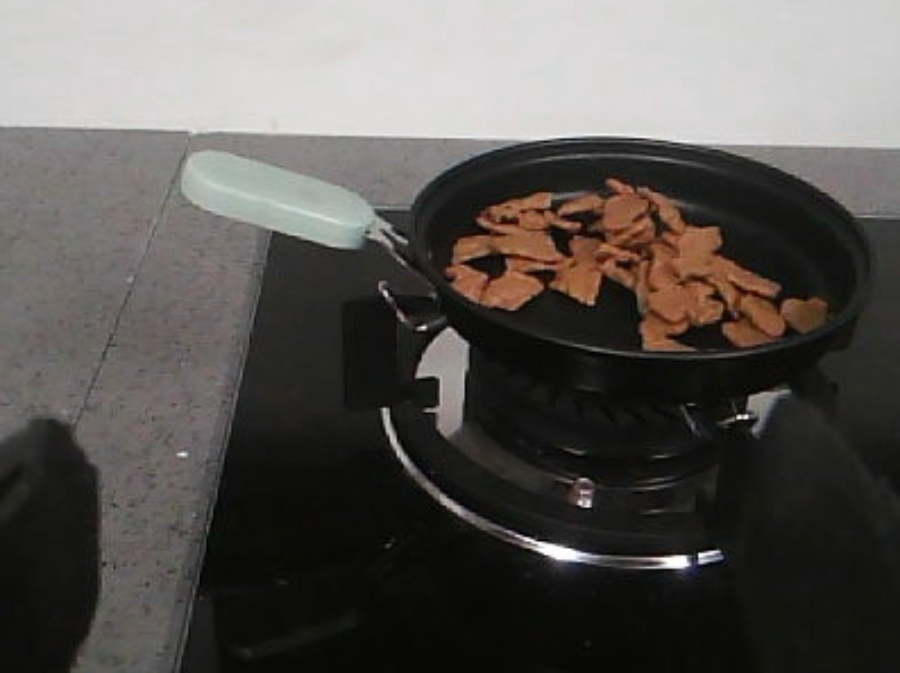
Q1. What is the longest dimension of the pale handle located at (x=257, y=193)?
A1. 6.5 centimetres

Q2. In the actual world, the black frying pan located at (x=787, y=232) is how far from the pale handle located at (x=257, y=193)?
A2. 21.4 centimetres

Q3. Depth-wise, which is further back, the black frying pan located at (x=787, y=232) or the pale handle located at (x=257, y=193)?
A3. the black frying pan

